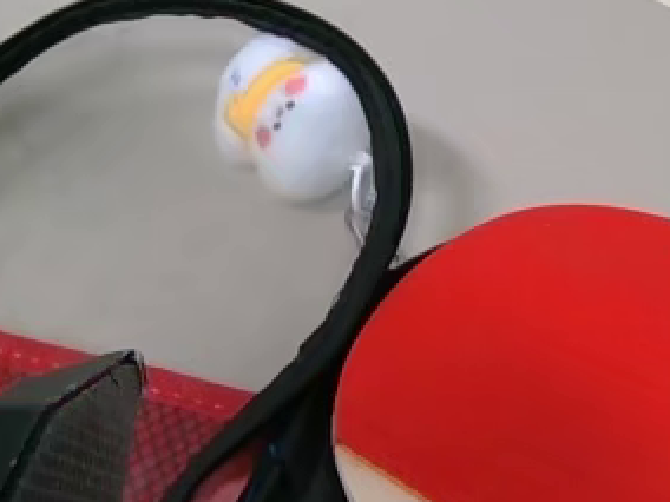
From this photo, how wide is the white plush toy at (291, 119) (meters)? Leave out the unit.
0.057
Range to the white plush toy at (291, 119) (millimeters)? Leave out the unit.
324
